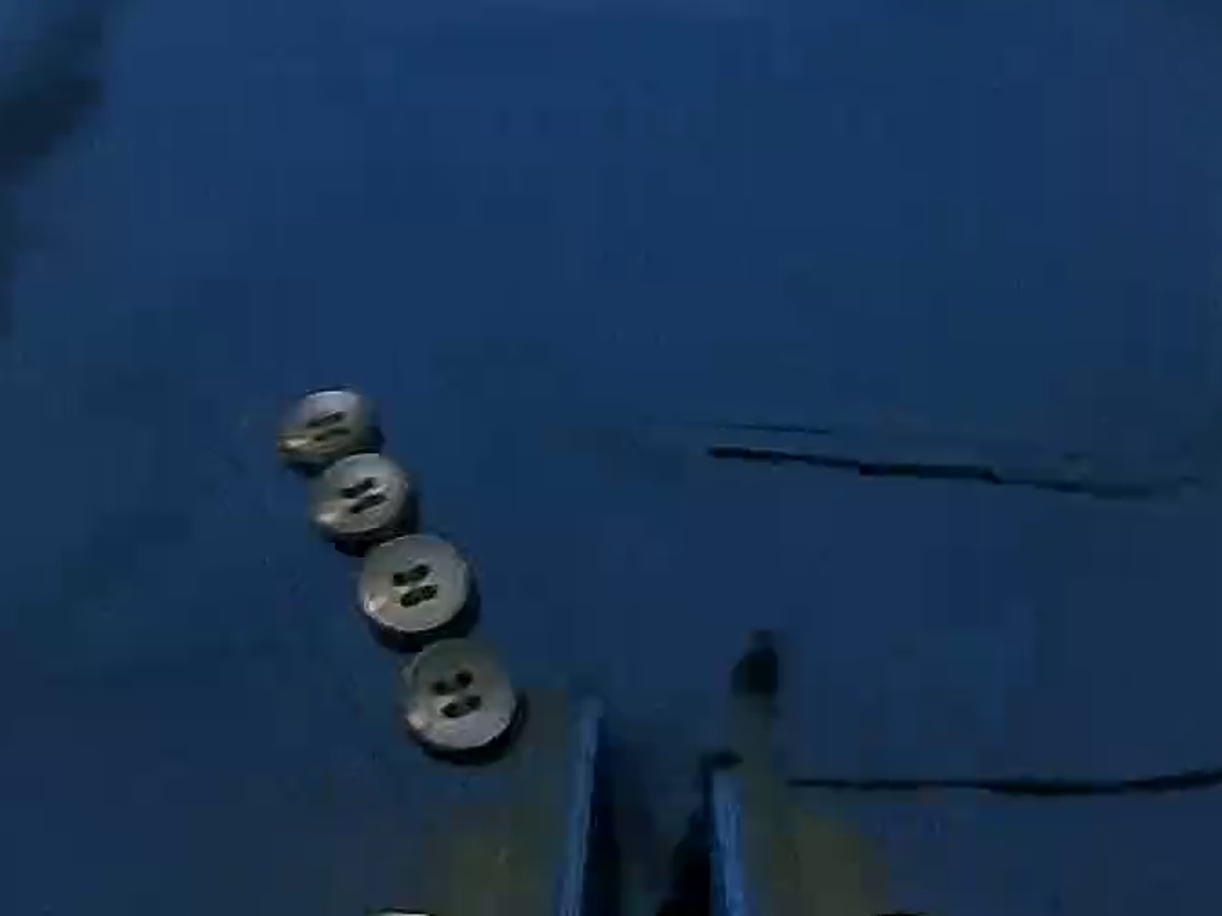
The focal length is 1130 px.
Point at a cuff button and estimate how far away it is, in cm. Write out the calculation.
Location: (392, 559)
Opposite edges: (371, 624), (456, 550)
Apparent size = √((456 − 371)² + (624 − 550)²) = 113 px
Real size ≈ 1.4 cm
Depth = focal length × real size / apparent size = 1130 × 1.4 / 113 = 14.0 cm
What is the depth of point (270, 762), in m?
0.124
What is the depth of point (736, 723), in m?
0.127
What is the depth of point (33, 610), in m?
0.138
